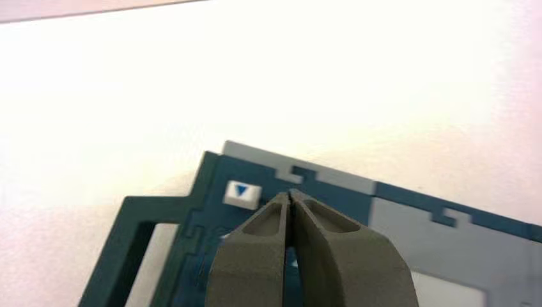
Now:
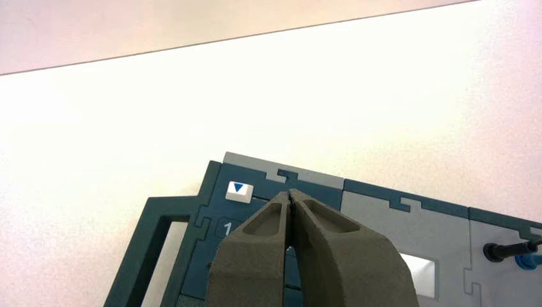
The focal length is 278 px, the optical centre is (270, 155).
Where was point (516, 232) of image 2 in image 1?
out of view
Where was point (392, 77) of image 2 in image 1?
[426, 51]
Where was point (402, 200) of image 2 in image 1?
[447, 212]
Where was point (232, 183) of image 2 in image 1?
[233, 184]
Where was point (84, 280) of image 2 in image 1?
[57, 281]
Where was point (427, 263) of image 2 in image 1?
[477, 294]
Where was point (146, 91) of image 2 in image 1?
[133, 57]
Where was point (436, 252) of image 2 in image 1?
[488, 281]
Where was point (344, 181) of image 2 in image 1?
[374, 185]
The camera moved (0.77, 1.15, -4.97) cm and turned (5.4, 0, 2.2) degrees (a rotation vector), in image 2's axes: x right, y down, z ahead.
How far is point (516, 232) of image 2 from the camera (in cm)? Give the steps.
Match in image 1: out of view, so can't triangulate
Estimated depth ≈ 20.9 cm
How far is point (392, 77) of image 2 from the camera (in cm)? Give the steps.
Match in image 1: (426, 51)
Lens distortion: small
Without the rotation = (426, 51) rotated by (-5.4, 0, -2.2) degrees = (418, 74)
Parallax in x = 418 - 392 = 26 px
Pixels from centre = 418 - 270 = 148 px
Depth = (focal length · move right - pixels from centre · move ahead) / parallax = (278 · 0.77 - 148 · (-4.97)) / 26 = (214.06 - (-735.56)) / 26 = 949.62 / 26 = 36.5 cm
